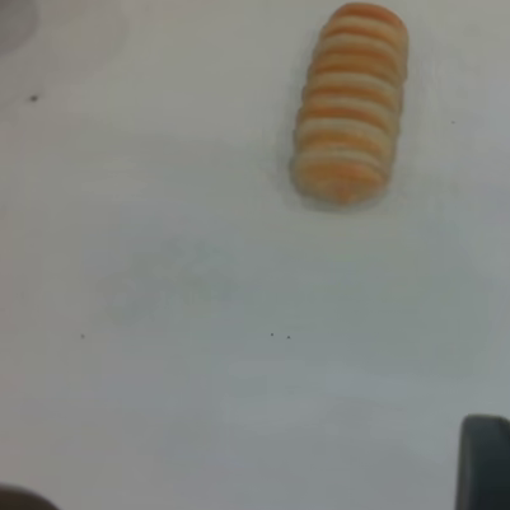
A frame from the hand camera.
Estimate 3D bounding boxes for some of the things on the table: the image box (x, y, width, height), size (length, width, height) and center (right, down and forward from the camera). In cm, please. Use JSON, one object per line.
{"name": "orange bread roll", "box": [293, 3, 115, 202], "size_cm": [13.5, 6.0, 4.3], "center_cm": [6.1, -9.2, 48.7]}

